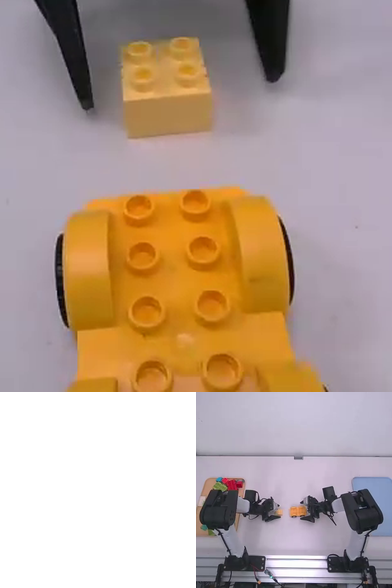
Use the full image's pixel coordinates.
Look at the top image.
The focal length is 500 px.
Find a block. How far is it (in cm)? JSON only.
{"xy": [170, 113], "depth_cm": 18.4}
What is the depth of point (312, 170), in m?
0.179
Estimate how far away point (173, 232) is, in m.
0.138
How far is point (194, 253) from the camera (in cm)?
13.2
